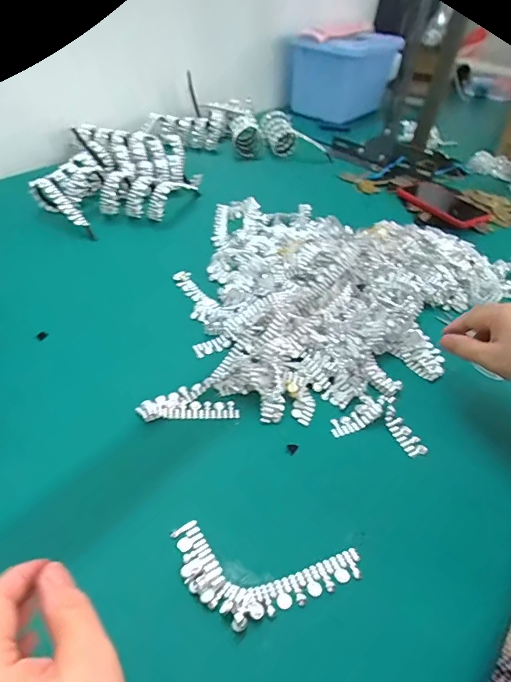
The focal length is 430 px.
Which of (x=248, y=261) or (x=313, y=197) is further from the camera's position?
(x=313, y=197)

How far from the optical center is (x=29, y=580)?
0.704 feet

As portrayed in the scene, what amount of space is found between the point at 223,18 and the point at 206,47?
0.092 m

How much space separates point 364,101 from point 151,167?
0.717 m

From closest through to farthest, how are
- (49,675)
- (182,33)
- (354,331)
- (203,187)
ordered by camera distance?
1. (49,675)
2. (354,331)
3. (203,187)
4. (182,33)

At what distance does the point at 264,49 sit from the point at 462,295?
0.855 metres

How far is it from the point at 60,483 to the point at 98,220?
1.445 feet

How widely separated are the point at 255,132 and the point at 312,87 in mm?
311

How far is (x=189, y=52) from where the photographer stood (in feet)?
3.863

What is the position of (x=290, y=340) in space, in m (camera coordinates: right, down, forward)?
(0.039, 0.000, 0.476)

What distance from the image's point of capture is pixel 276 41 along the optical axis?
1035mm

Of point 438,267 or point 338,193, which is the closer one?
point 438,267

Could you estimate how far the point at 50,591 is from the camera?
8.29 inches

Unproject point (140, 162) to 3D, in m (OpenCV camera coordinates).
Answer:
(-0.198, -0.306, 0.732)

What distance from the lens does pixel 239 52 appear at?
1.078 m

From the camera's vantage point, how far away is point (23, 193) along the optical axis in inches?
26.00

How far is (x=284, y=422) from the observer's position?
420mm

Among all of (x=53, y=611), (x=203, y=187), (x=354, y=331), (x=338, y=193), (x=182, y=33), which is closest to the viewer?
(x=53, y=611)

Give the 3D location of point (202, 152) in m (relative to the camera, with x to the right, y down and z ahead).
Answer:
(-0.113, -0.398, 0.902)

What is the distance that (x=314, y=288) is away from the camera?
0.524 meters

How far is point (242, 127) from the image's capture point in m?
0.897

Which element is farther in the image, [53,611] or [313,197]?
[313,197]

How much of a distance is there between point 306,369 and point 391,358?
0.110 metres
